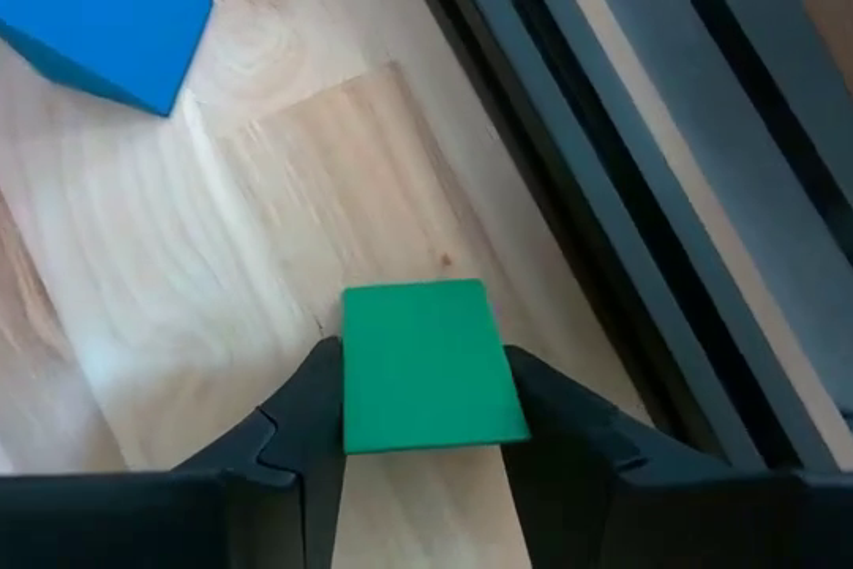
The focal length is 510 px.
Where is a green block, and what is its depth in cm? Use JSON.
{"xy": [428, 386], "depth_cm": 9.2}
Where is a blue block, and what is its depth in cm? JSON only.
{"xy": [109, 46], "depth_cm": 10.1}
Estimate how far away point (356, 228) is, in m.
0.114
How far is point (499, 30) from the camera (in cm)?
10.7
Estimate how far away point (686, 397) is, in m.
0.101
